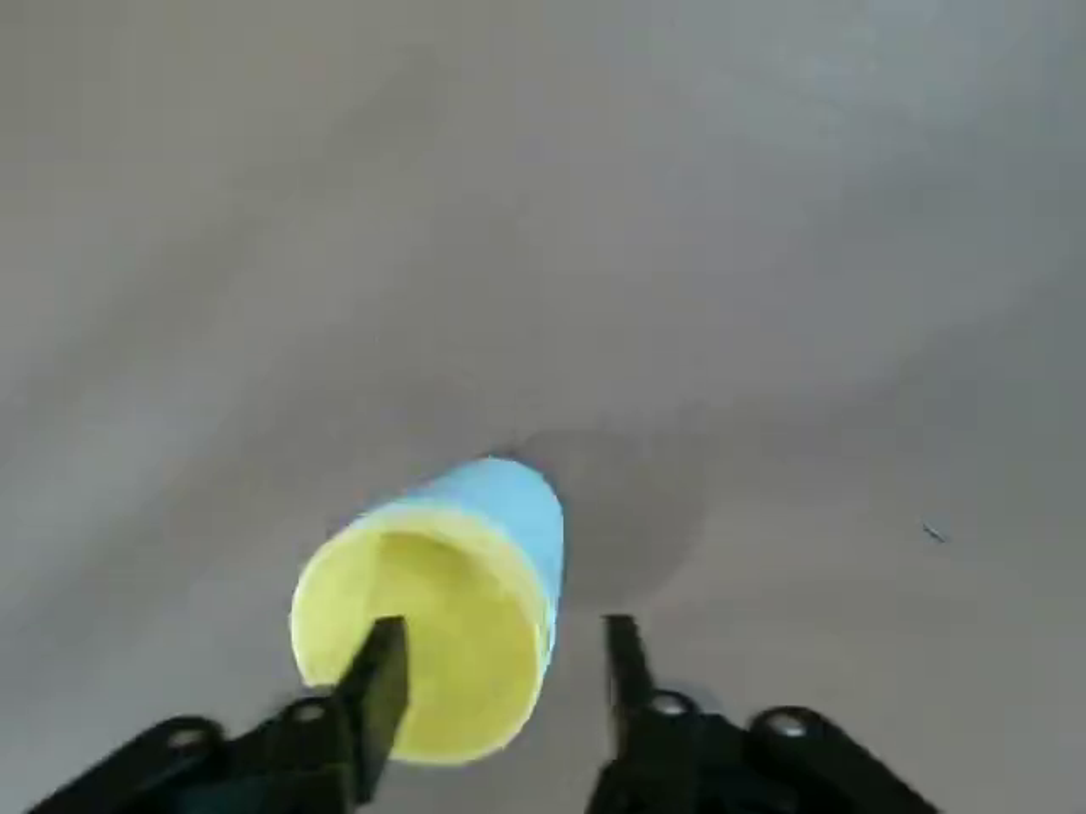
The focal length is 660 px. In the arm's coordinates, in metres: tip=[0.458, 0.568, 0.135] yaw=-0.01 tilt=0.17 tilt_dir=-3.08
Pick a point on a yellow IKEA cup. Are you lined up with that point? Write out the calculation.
Yellow IKEA cup: pixel (459, 558)
Going straight down, the gripper lands at: (511, 635)
Error right in the image ≈ -0.013 m
Error up in the image ≈ 0.019 m
Image right, in the arm's axes = (cos(yaw), sin(yaw)) = (cos(-0.01), sin(-0.01)) = (1.000, -0.010)
Image up, in the arm's axes = (-sin(yaw), cos(yaw)) = (0.010, 1.000)
Move = error right × image right + error up × image up = -0.013 × (1.000, -0.010) + 0.019 × (0.010, 1.000) = (-0.013, 0.019) m
Target = tip + move = (0.458, 0.568) + (-0.013, 0.019) = (0.445, 0.587) m
Length of the move = √((-0.013)² + 0.019²) = 0.023 m
Lined up (within 0.02 m)? 0.023 ≥ 0.02, so no
